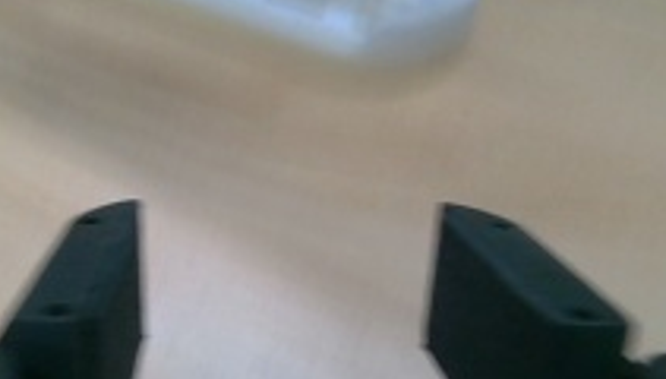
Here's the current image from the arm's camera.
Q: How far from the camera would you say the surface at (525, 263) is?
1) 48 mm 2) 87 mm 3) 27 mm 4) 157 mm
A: 2
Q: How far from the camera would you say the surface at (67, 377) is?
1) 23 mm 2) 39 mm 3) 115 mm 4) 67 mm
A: 4
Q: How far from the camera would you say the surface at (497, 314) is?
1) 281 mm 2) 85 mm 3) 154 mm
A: 2
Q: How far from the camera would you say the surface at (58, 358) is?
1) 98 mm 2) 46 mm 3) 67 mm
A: 3
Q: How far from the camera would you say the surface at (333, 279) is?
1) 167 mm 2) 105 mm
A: 1
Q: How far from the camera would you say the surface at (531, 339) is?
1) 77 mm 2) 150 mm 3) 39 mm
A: 1
